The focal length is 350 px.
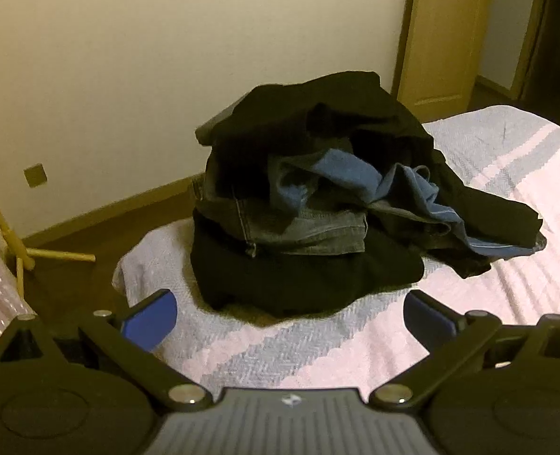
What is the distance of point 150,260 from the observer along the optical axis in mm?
566

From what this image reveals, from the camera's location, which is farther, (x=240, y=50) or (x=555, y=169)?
(x=240, y=50)

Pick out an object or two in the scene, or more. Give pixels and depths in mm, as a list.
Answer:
- bed (558,207): 700 mm
- pink bedspread (558,236): 641 mm

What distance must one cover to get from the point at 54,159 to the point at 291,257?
114.3cm

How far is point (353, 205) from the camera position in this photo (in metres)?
0.52

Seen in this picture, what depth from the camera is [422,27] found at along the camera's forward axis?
4.968 ft

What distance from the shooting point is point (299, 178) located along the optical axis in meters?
0.44

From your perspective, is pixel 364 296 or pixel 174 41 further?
pixel 174 41

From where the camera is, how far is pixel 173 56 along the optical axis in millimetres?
1165

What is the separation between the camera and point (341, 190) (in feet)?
1.60

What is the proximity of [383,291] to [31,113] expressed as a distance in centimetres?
125.3

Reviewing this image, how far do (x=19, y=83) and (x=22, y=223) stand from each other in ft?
1.98

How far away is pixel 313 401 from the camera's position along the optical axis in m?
0.07

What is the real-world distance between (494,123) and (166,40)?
3.777ft

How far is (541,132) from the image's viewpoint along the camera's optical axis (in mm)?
909

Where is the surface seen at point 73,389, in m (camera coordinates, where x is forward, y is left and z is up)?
(0.063, 0.046, -0.036)

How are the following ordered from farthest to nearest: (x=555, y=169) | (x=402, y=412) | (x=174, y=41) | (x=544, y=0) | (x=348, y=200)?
(x=544, y=0)
(x=174, y=41)
(x=555, y=169)
(x=348, y=200)
(x=402, y=412)

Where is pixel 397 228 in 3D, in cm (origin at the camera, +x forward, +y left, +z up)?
(56.4, -19.2, -0.2)
